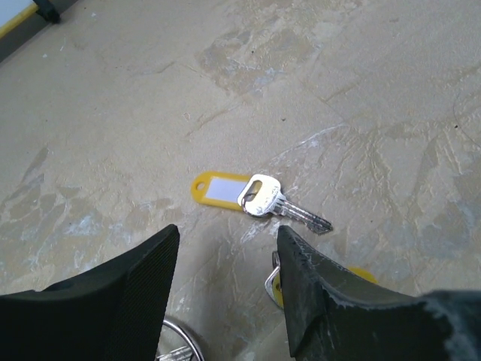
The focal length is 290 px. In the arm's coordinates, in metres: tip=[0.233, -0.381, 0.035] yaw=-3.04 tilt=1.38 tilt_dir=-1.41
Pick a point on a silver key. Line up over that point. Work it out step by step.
Silver key: at (261, 198)
Spot straight below the gripper: (237, 242)
Offset right in the image ≈ 0.015 m
Offset up in the image ≈ 0.023 m
Image right, in the arm's axes = (cos(yaw), sin(yaw)) = (cos(-3.04), sin(-3.04)) = (-0.995, -0.101)
Image up, in the arm's axes = (-sin(yaw), cos(yaw)) = (0.101, -0.995)
Move = offset right * image right + offset up * image up = 0.015 * (-0.995, -0.101) + 0.023 * (0.101, -0.995) = (-0.013, -0.024) m
Goal = tip + move = (0.233, -0.381) + (-0.013, -0.024) = (0.220, -0.405) m
Length of the move = sqrt((-0.013)^2 + (-0.024)^2) = 0.027 m
Lined up already (within 0.02 m)? 0.027 >= 0.02, so no
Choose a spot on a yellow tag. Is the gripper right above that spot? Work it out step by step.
Yellow tag: at (214, 188)
Spot straight below the gripper: (237, 242)
Offset right in the image ≈ -0.014 m
Offset up in the image ≈ 0.035 m
Image right, in the arm's axes = (cos(yaw), sin(yaw)) = (cos(-3.04), sin(-3.04)) = (-0.995, -0.101)
Image up, in the arm's axes = (-sin(yaw), cos(yaw)) = (0.101, -0.995)
Move = offset right * image right + offset up * image up = -0.014 * (-0.995, -0.101) + 0.035 * (0.101, -0.995) = (0.017, -0.033) m
Goal = tip + move = (0.233, -0.381) + (0.017, -0.033) = (0.250, -0.414) m
Length of the move = sqrt(0.017^2 + (-0.033)^2) = 0.037 m
Lined up (within 0.02 m)? 0.037 >= 0.02, so no
